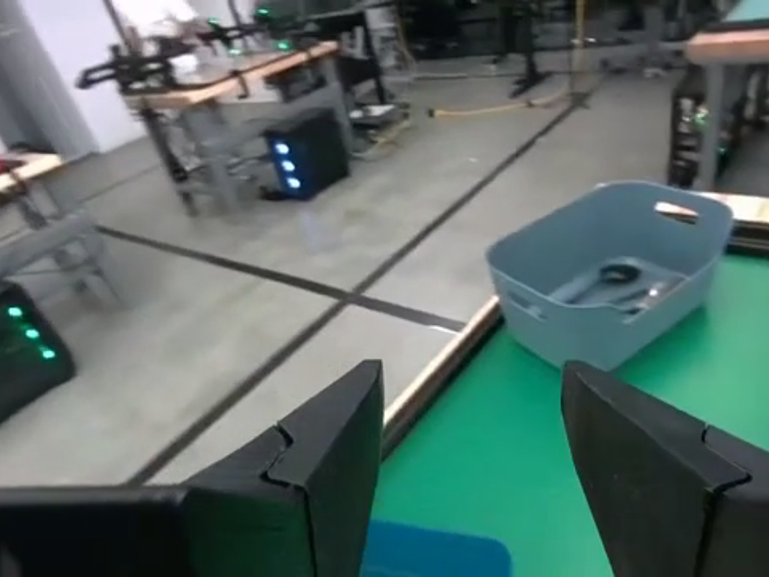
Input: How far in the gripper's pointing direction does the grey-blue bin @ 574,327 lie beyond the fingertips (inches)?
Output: About 15.2 inches.
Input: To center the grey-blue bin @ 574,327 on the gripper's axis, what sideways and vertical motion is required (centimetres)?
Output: In the tool frame, pointing the fingers straight at the grey-blue bin @ 574,327 calls for a shift of 14.0 centimetres to the right and 15.7 centimetres down.
